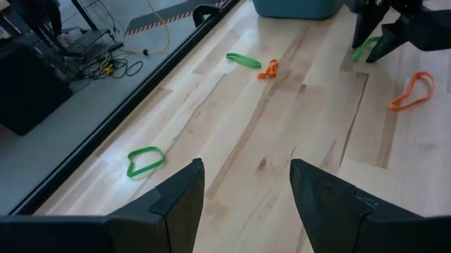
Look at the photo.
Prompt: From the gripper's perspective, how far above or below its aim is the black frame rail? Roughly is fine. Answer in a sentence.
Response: Move 0.14 metres down.

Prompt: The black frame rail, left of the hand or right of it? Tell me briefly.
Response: Going by the photo, left.

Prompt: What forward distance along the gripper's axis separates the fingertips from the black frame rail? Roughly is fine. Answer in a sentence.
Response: I'd say 0.19 metres.

